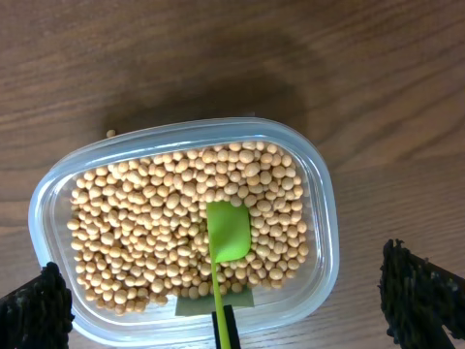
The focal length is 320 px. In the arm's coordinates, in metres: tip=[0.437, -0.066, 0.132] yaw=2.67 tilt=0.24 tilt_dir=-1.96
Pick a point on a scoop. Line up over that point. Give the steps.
Scoop: pixel (228, 217)
Where the gripper would land: (216, 208)
Error right in the image ≈ 0.006 m
Error up in the image ≈ -0.005 m
Image right, in the arm's axes = (cos(yaw), sin(yaw)) = (cos(2.67), sin(2.67)) = (-0.891, 0.454)
Image up, in the arm's axes = (-sin(yaw), cos(yaw)) = (-0.454, -0.891)
Move = error right * image right + error up * image up = 0.006 * (-0.891, 0.454) + (-0.005) * (-0.454, -0.891) = (-0.003, 0.007) m
Target = tip + move = (0.437, -0.066) + (-0.003, 0.007) = (0.434, -0.059) m
Length of the move = sqrt((-0.003)^2 + 0.007^2) = 0.008 m
Lined up before moving (within 0.02 m)? 0.008 < 0.02, so yes
